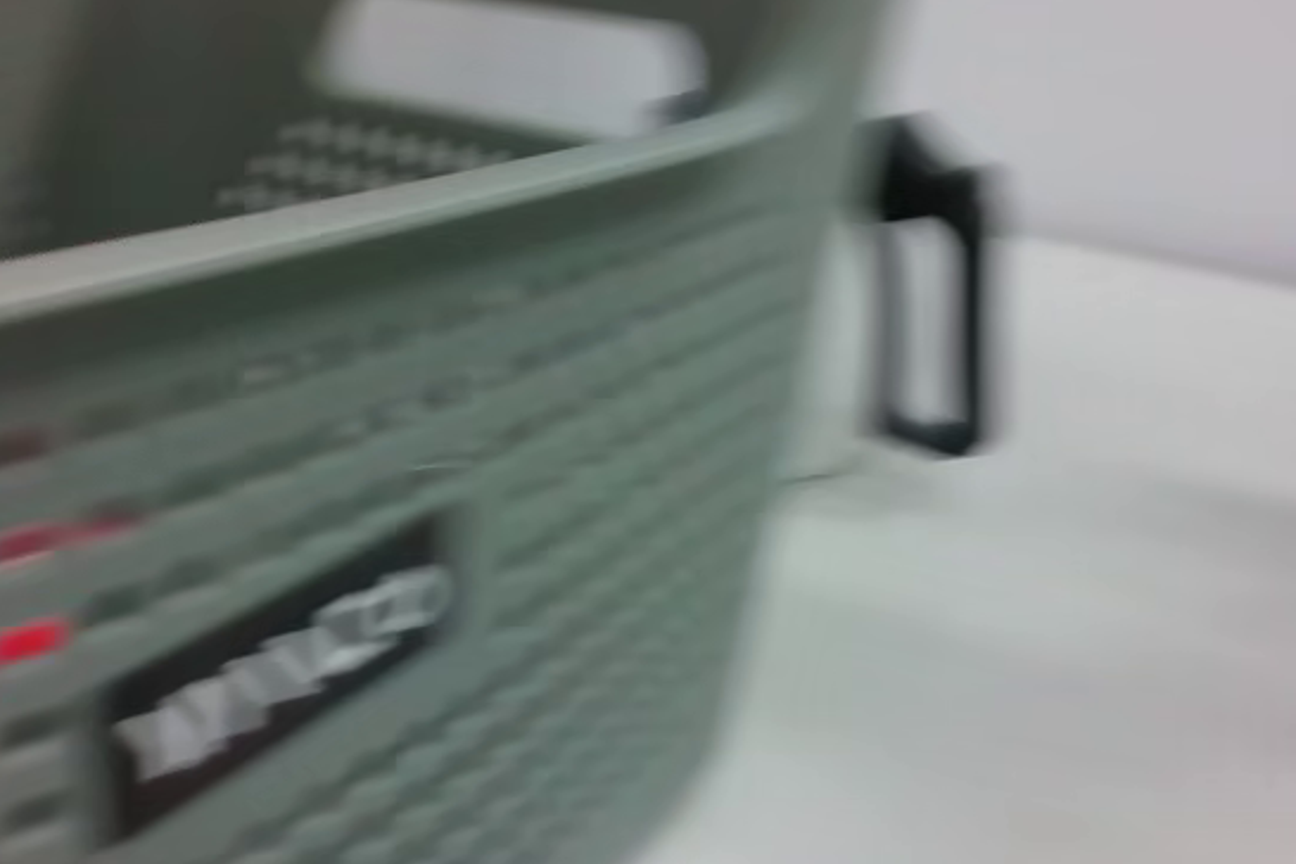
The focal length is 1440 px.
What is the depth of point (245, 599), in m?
0.166
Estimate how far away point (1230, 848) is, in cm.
32.8
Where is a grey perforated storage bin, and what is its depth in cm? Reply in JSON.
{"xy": [271, 570], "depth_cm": 16.8}
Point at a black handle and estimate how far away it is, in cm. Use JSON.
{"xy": [919, 186], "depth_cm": 44.3}
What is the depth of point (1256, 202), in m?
0.764
